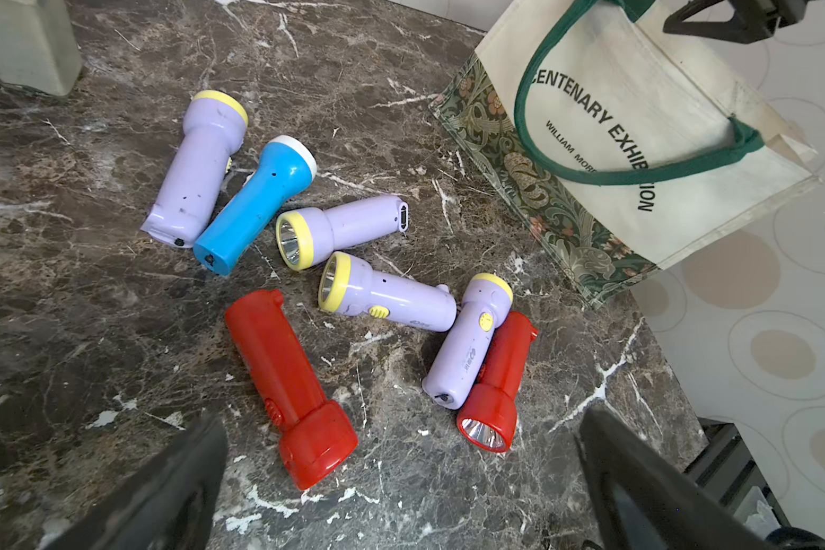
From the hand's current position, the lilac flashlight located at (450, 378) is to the right.
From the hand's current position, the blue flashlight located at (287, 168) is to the left.
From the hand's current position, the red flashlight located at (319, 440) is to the left.
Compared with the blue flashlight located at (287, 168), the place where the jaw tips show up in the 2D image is lower.
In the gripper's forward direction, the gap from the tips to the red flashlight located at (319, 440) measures 8.0 centimetres.
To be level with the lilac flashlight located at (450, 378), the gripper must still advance 14.4 centimetres.
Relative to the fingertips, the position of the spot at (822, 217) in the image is higher.
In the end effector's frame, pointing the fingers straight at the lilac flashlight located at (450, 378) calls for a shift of 4.0 centimetres to the right and 14.1 centimetres down.
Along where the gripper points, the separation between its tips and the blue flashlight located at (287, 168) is 22.3 centimetres.
